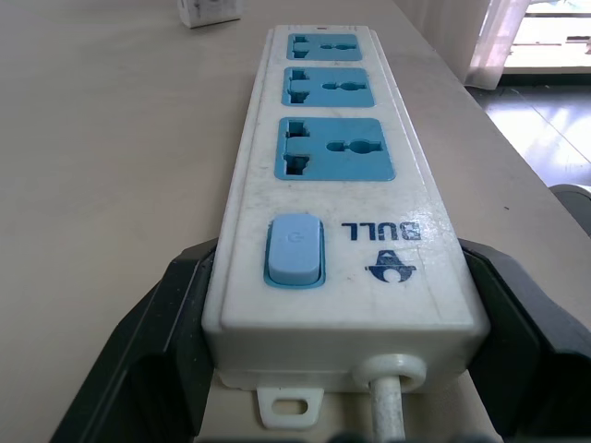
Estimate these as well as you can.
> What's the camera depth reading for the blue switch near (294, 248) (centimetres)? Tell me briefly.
Maybe 7.8 cm.
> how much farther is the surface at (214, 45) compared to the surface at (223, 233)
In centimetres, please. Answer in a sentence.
It's 16.5 cm farther away.
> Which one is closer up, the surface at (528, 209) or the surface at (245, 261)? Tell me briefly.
The surface at (245, 261), by the look of it.
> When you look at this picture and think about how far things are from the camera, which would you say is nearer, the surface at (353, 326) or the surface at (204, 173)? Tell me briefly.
Going with the surface at (353, 326).
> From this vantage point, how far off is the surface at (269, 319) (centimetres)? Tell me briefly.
7.0 cm.
